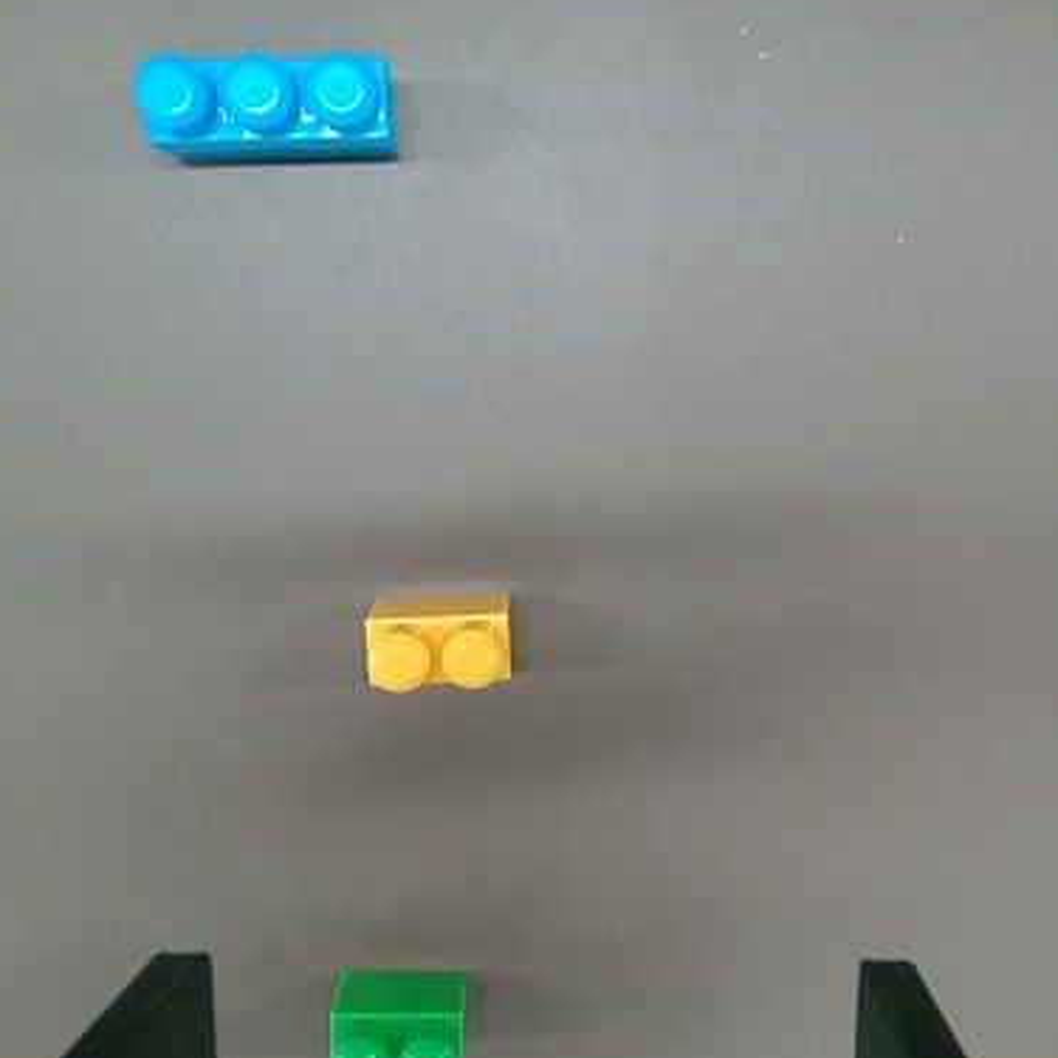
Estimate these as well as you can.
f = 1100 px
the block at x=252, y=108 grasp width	4.3 centimetres
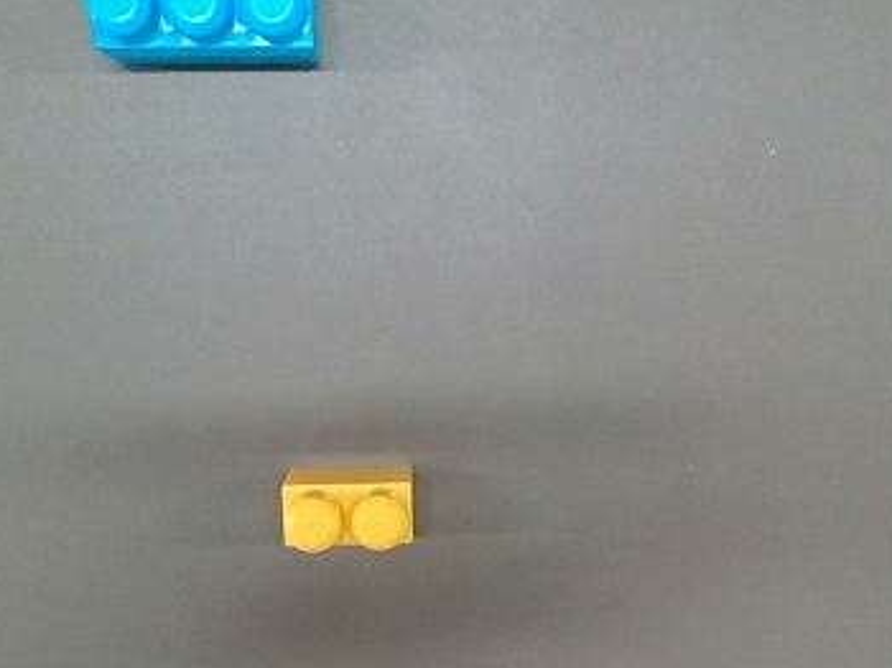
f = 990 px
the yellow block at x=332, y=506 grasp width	3.7 centimetres
